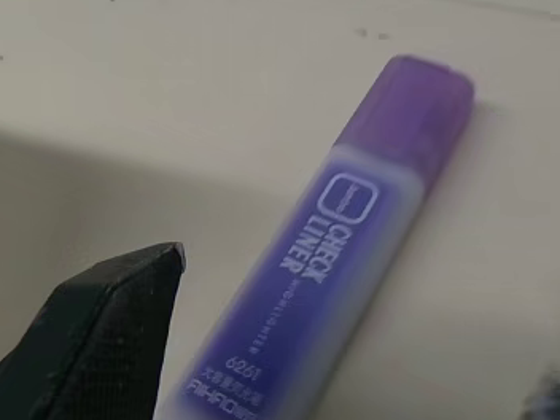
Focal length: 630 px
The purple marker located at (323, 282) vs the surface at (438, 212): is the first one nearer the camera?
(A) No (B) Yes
B
